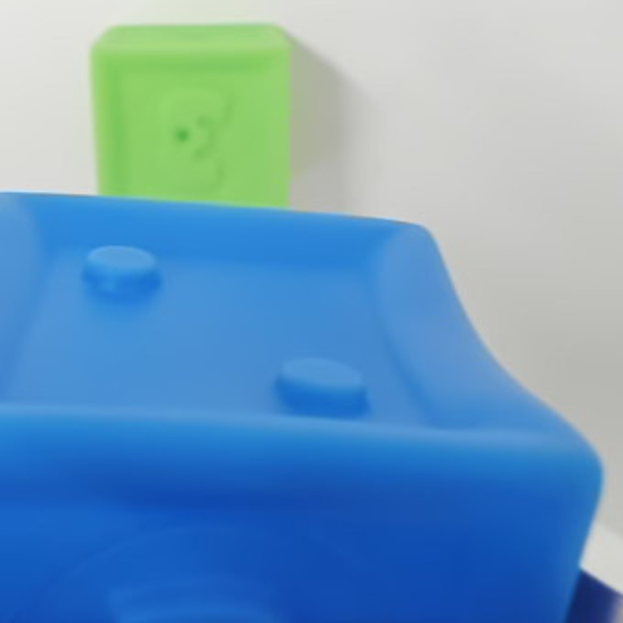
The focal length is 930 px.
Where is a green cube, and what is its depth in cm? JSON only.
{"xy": [191, 98], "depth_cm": 24.7}
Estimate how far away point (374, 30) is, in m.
0.29
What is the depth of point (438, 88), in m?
0.30
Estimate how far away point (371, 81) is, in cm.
29.8
